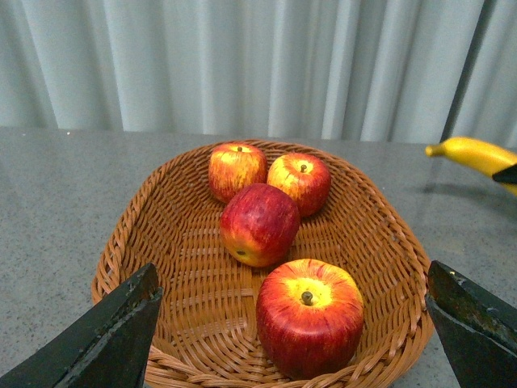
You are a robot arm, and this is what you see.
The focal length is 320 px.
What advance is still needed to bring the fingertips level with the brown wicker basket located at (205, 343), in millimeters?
To be level with the brown wicker basket located at (205, 343), the gripper must still advance 70 mm.

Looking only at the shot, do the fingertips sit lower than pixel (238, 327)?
No.

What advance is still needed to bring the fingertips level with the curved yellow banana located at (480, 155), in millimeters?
To be level with the curved yellow banana located at (480, 155), the gripper must still advance 268 mm.

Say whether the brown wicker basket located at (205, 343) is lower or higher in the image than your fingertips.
In the image, the brown wicker basket located at (205, 343) appears lower than the fingertips.

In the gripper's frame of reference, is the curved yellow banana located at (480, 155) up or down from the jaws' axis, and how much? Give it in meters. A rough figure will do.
The up/down offset of the curved yellow banana located at (480, 155) from the tool axis, in the gripper's frame, is 0.07 m down.

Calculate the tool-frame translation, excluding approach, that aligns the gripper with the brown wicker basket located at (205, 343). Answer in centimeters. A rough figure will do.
In the gripper's frame, pointing the fingers straight at the brown wicker basket located at (205, 343) calls for a shift of 5 cm left and 13 cm down.

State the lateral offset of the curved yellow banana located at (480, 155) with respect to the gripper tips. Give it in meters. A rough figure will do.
The lateral offset of the curved yellow banana located at (480, 155) from the gripper fingertips is 0.25 m right.

